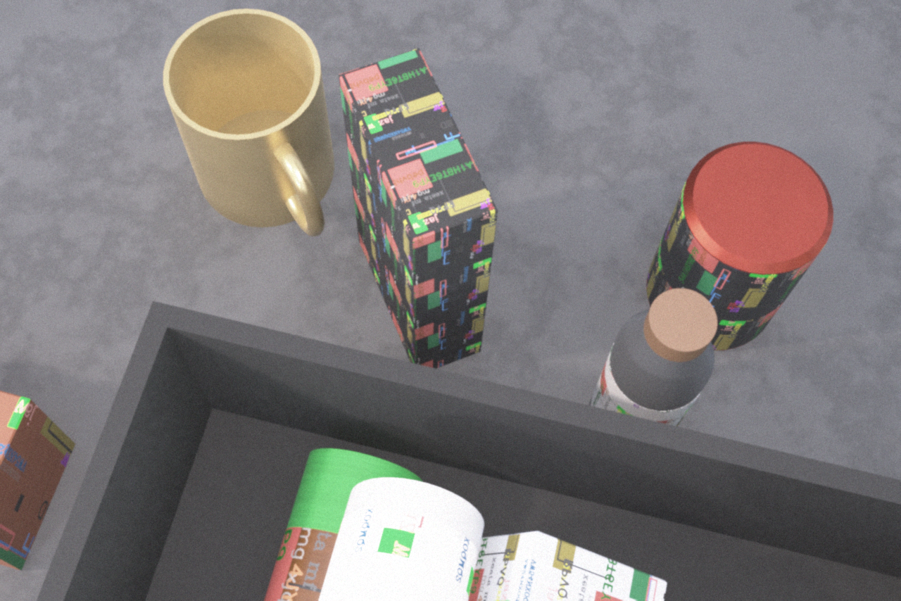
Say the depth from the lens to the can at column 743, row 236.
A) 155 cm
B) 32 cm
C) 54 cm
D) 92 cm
C)
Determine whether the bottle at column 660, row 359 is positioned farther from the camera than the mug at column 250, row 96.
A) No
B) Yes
A)
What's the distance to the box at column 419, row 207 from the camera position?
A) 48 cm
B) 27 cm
A)
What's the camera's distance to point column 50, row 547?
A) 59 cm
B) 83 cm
A)
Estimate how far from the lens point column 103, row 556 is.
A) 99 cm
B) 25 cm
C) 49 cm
C)
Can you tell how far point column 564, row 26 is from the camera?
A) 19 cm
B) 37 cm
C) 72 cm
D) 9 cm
C)
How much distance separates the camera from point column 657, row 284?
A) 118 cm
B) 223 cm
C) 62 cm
C)
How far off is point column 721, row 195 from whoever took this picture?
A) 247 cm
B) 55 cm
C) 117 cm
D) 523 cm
B)
